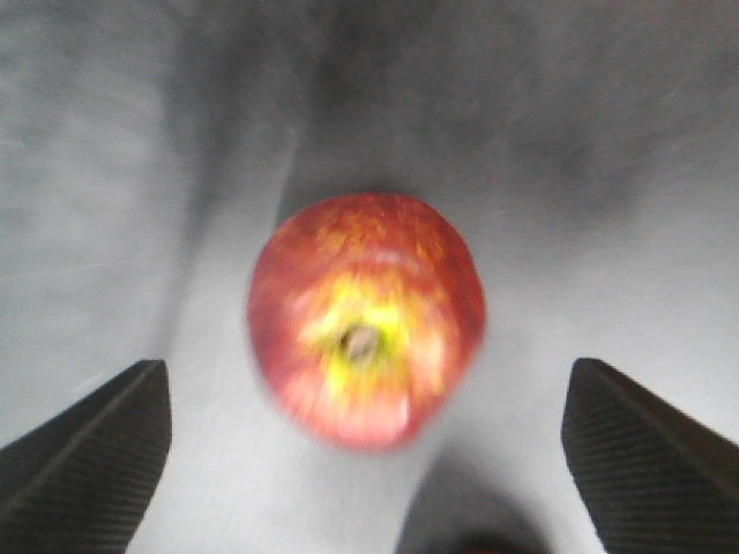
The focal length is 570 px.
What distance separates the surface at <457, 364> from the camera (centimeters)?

14.2 centimeters

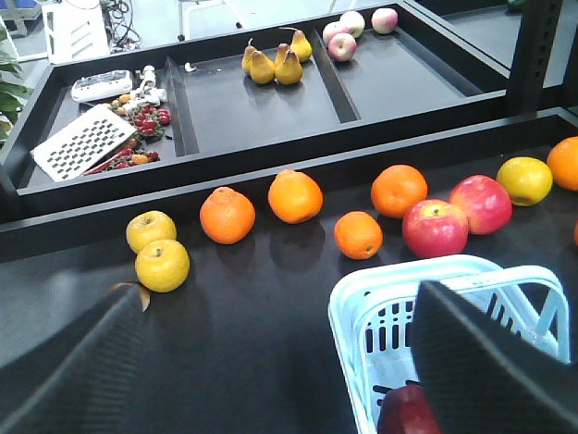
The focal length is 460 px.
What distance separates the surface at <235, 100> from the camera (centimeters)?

121.7 centimeters

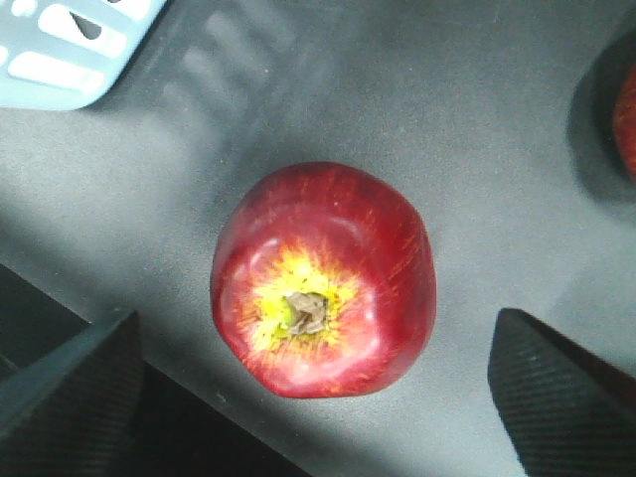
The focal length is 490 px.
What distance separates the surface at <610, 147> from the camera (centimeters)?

19.6 centimeters

